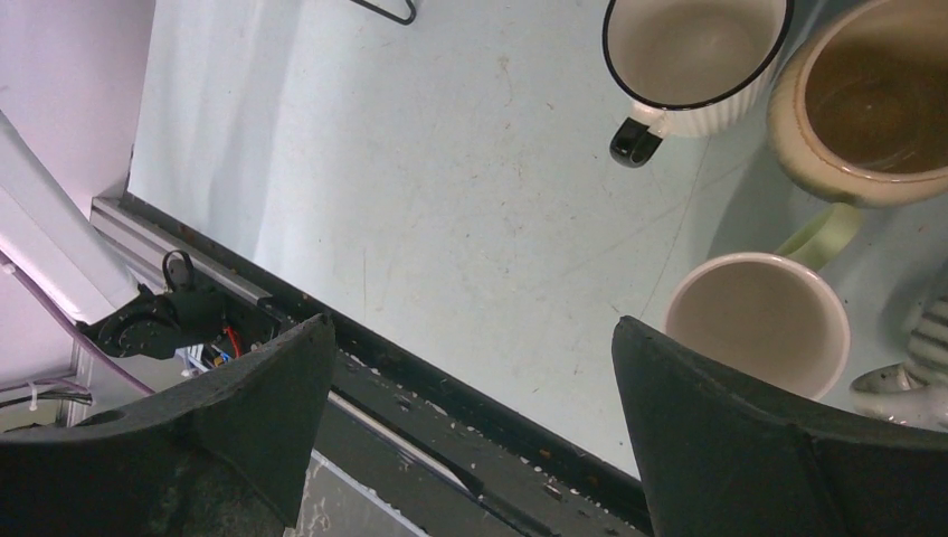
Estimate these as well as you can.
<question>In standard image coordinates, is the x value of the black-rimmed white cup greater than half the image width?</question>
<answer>Yes.</answer>
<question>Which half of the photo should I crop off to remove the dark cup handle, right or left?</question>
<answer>Right.</answer>
